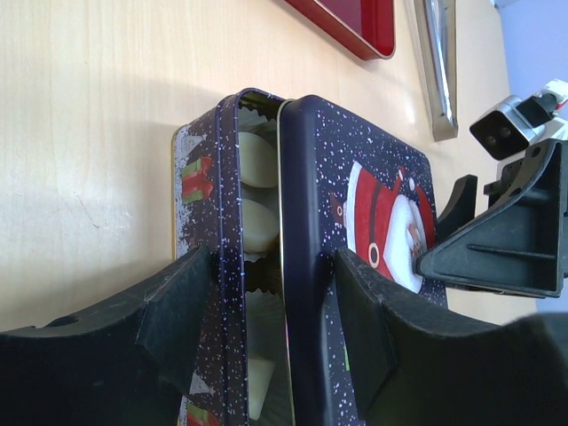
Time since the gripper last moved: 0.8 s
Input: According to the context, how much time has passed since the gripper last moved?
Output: 0.8 seconds
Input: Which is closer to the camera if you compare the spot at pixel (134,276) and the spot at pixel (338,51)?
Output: It looks like the spot at pixel (134,276) is nearer.
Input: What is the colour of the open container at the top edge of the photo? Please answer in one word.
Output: Red
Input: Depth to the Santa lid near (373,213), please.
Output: Close to 178mm.
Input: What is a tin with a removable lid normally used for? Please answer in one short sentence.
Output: It is normally used for storing items such as biscuits or sweets.
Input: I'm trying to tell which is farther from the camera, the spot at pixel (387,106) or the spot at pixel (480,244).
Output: Probably the spot at pixel (387,106).
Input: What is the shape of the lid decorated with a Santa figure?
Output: Rectangular with rounded corners
